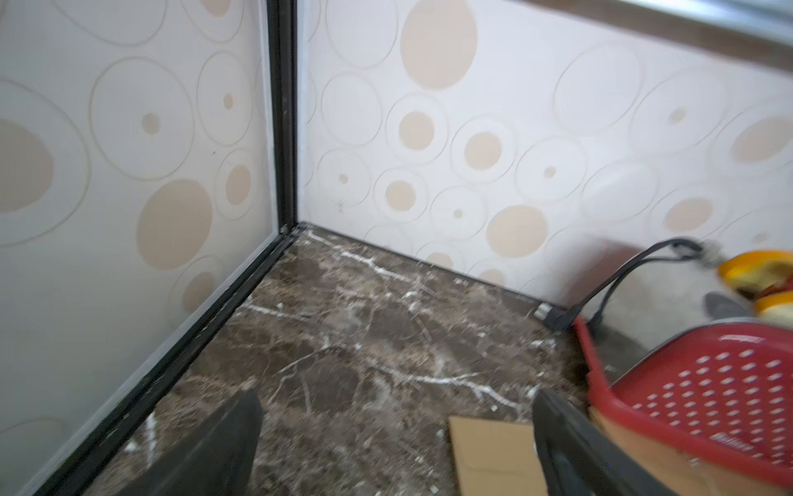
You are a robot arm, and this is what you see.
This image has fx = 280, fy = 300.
if the hand moves 30 cm straight ahead, does it still fall short of the red perforated basket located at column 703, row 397
Return JSON. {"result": false}
Please say if the red perforated basket is on the left or right of the tool. Return JSON. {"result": "right"}
